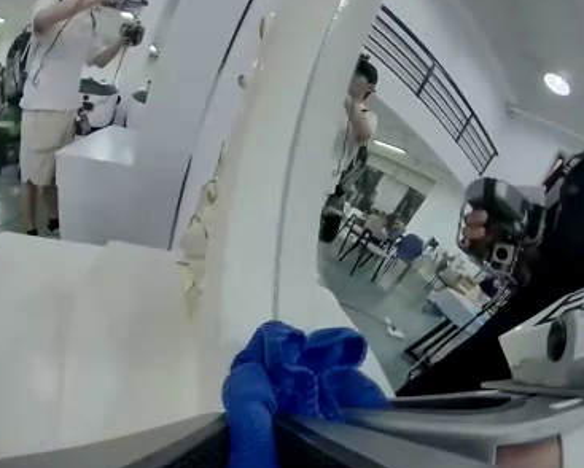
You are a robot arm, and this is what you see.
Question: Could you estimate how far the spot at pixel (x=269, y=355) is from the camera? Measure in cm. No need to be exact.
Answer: roughly 10 cm

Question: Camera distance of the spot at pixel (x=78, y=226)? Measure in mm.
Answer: roughly 925 mm

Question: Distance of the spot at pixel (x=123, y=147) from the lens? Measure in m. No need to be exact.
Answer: roughly 1.12 m

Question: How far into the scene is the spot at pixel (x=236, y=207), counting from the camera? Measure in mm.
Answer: roughly 153 mm

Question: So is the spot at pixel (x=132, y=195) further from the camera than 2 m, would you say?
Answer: no

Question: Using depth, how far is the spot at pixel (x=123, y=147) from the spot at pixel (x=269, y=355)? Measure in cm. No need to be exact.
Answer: roughly 146 cm

